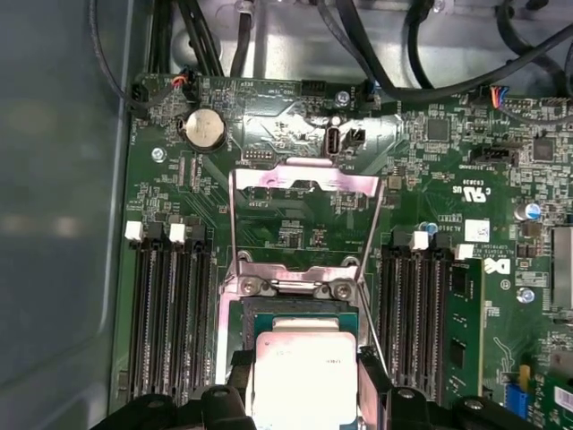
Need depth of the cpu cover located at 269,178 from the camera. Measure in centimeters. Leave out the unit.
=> 14.1
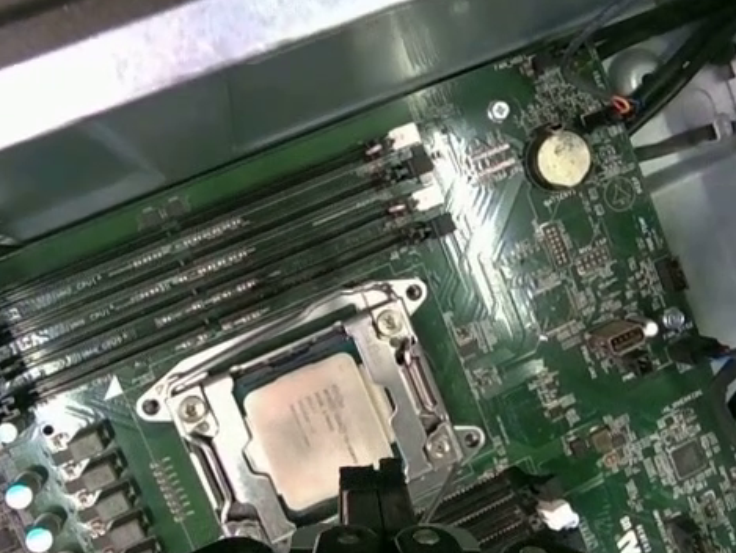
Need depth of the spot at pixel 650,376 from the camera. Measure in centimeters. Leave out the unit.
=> 23.6
